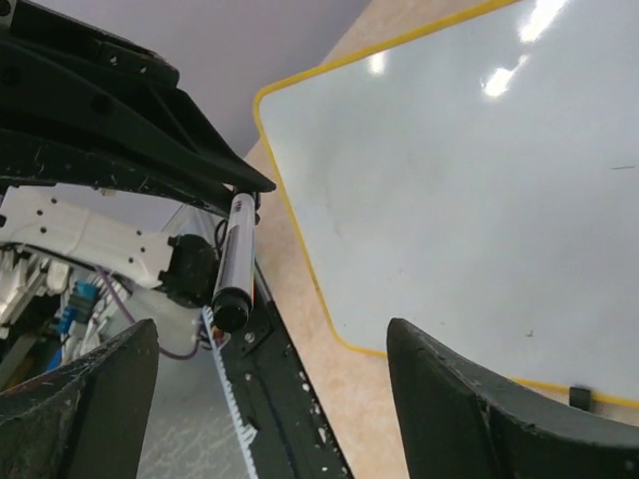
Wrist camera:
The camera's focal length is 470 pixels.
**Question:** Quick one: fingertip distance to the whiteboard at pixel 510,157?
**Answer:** ~0.225 m

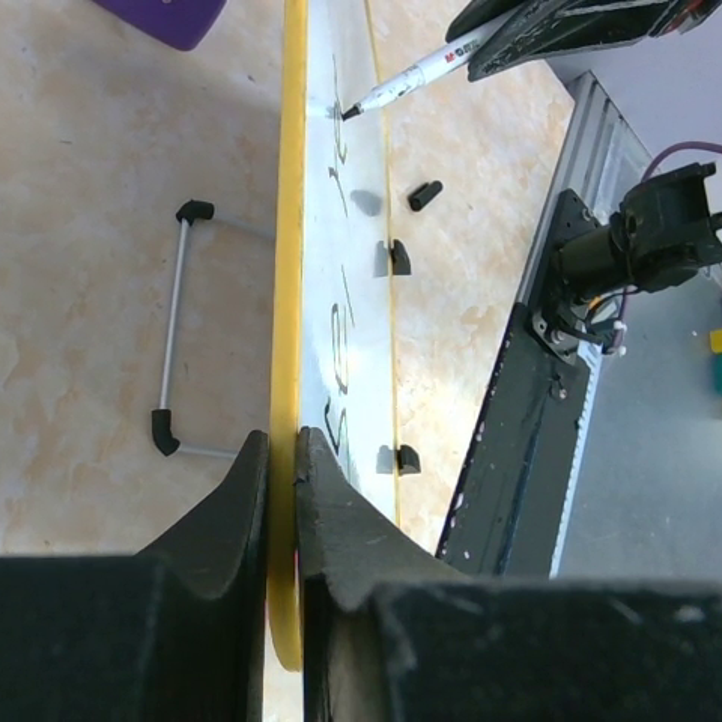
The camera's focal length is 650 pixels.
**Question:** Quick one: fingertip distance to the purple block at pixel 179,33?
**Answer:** ~0.356 m

